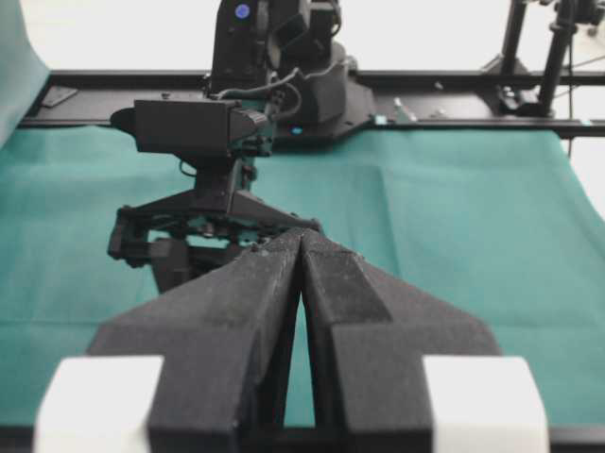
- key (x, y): not in view
- black frame rail position in the image: column 453, row 124
- farther target (the surface at column 359, row 142, the surface at column 255, row 125): the surface at column 359, row 142
